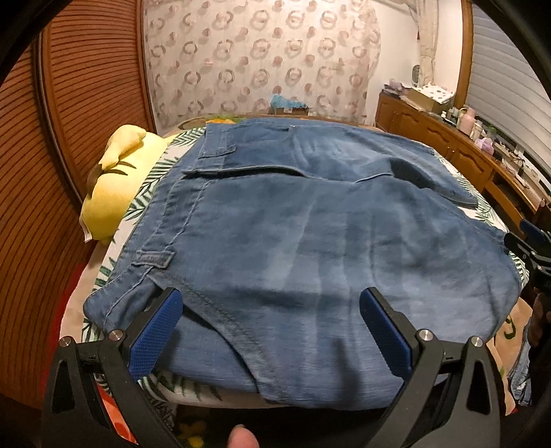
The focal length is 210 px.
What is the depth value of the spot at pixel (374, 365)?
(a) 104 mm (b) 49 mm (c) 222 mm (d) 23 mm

(a)

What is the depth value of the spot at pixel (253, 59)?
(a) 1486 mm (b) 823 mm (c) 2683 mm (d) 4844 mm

(a)

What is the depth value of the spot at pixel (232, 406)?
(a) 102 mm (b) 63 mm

(a)

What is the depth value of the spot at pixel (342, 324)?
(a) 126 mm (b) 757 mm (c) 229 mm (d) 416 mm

(a)

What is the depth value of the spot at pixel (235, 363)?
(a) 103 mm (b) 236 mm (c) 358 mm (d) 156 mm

(a)

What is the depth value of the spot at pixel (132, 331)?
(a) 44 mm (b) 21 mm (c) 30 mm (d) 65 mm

(d)

